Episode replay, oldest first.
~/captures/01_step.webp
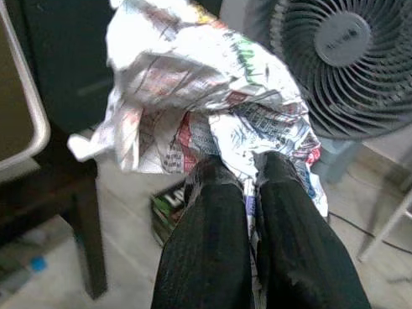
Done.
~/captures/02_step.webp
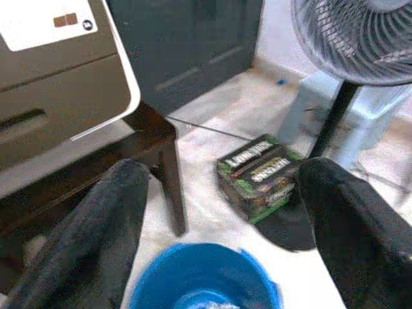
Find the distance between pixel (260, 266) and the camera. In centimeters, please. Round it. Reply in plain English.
In this image, the depth of pixel (260, 266) is roughly 50 cm.

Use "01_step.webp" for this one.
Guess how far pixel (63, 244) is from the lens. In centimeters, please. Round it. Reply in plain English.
Pixel (63, 244) sits 89 cm from the camera.

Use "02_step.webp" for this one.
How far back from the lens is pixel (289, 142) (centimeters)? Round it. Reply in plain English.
Along the camera's viewing axis, pixel (289, 142) is 104 cm out.

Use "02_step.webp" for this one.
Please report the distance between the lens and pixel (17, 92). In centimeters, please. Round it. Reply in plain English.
In camera coordinates, pixel (17, 92) has a depth of 28 cm.

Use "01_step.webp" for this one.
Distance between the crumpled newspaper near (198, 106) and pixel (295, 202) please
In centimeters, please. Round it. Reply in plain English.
The real-world distance between the crumpled newspaper near (198, 106) and pixel (295, 202) is approximately 4 cm.

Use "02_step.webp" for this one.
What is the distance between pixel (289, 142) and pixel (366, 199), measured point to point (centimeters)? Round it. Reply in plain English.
From pixel (289, 142) to pixel (366, 199) it is 102 cm.

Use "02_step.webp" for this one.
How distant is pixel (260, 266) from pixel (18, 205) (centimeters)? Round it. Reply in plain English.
A straight line from pixel (18, 205) to pixel (260, 266) would be 42 cm long.

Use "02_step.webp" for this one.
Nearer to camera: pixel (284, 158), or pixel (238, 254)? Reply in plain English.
When pixel (284, 158) and pixel (238, 254) are compared by distance to the camera, the closer is pixel (238, 254).

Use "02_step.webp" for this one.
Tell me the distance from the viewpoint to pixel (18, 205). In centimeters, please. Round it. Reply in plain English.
The depth at pixel (18, 205) is 37 cm.

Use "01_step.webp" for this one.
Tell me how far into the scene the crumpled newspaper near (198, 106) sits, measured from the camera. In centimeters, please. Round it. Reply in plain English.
The estimated depth of the crumpled newspaper near (198, 106) from the camera is 9 cm.

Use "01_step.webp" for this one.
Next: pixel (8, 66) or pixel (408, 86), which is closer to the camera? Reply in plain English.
Measured from the camera, the closer of pixel (8, 66) and pixel (408, 86) is pixel (8, 66).

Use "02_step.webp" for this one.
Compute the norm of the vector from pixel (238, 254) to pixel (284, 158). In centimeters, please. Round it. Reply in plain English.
The actual distance between pixel (238, 254) and pixel (284, 158) is close to 38 cm.

